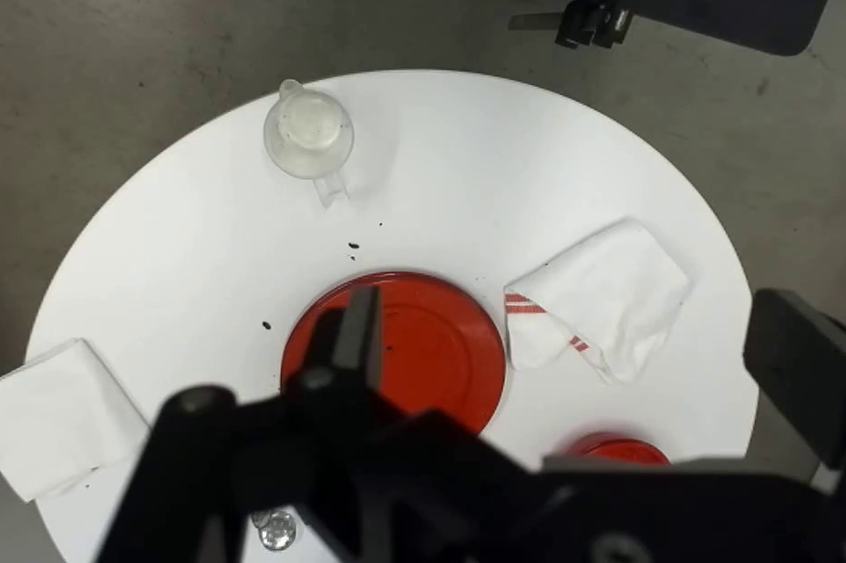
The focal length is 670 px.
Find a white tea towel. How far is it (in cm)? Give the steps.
Pixel: (53, 423)
Opposite edges: (20, 368), (79, 479)
Span in pixels = sqrt((79 - 20)^2 + (479 - 368)^2) = 126 px
Physical span ≈ 14.9 cm
Depth = focal length * physical span / span in pixels = 670 * 14.9 / 126 = 79.2 cm
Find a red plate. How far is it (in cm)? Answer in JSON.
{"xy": [441, 338], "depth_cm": 76.8}
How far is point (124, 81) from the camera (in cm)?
138.8
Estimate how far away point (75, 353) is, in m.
0.740
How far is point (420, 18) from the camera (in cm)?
140.7
